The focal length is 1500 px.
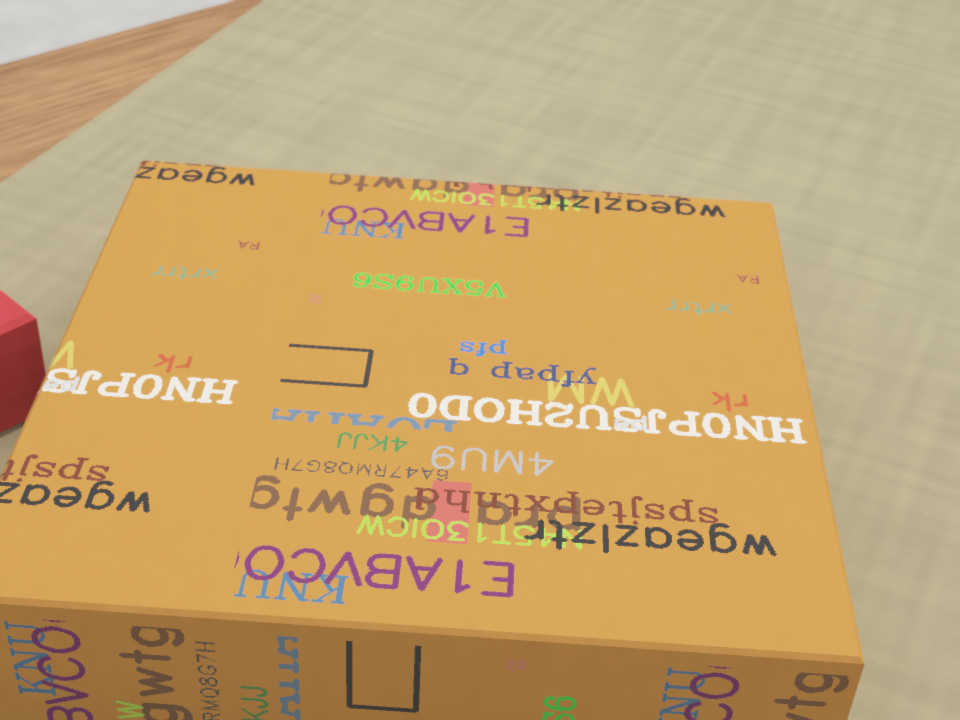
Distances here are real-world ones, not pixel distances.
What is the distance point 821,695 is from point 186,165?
18.6 cm

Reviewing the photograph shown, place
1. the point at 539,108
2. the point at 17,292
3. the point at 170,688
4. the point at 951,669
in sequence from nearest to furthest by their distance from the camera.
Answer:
1. the point at 170,688
2. the point at 951,669
3. the point at 17,292
4. the point at 539,108

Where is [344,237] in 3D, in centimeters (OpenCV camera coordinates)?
(-2.9, -2.6, 32.1)

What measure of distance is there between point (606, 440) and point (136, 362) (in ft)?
0.295

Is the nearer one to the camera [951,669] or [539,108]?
[951,669]

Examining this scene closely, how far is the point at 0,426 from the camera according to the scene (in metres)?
0.312

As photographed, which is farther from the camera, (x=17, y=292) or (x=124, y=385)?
(x=17, y=292)

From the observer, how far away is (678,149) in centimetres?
42.3

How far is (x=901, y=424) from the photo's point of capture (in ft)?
1.086

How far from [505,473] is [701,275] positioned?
77mm

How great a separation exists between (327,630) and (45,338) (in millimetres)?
137

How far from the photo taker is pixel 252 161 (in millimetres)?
406

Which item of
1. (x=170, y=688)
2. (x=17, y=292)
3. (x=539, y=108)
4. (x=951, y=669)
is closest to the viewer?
(x=170, y=688)

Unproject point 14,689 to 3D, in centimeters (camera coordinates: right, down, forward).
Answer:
(-7.7, 5.5, 24.8)

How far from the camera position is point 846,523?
0.305 metres

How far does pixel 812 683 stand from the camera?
238 millimetres

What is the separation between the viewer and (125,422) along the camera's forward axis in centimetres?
27.0

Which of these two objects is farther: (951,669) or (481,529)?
(951,669)

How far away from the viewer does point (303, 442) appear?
0.268 metres

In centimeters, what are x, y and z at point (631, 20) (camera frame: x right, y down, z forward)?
(4.9, -11.1, 48.8)

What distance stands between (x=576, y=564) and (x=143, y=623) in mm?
70

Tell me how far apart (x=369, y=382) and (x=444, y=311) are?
27 millimetres

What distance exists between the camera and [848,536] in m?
0.302
